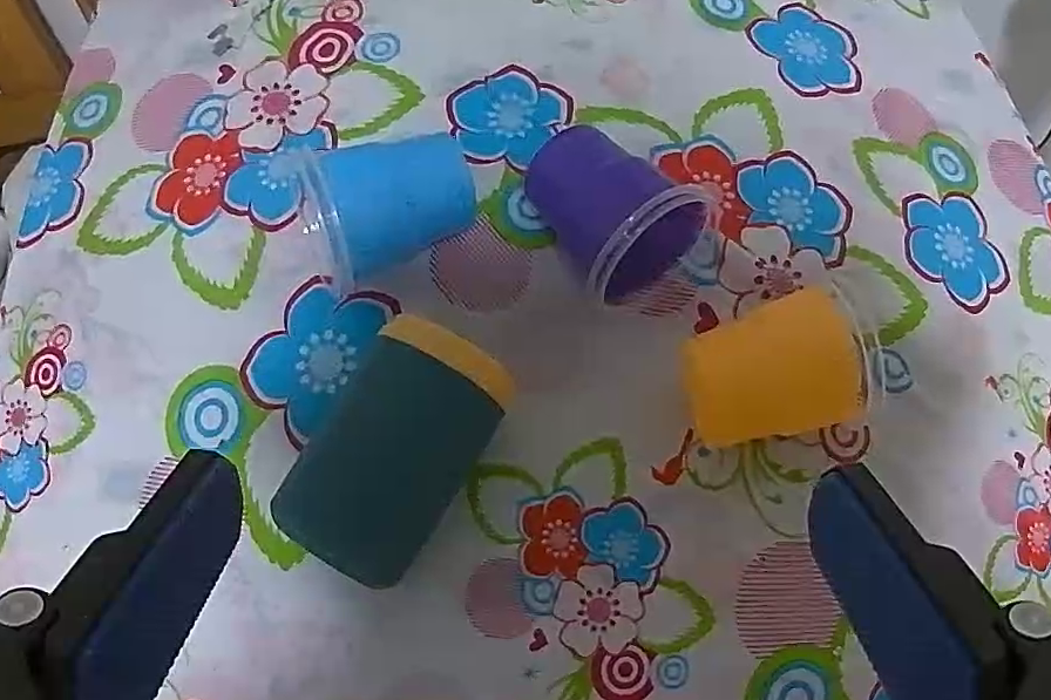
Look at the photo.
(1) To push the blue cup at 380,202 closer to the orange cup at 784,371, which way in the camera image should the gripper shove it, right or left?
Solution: right
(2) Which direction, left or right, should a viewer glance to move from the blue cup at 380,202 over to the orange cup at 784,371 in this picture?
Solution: right
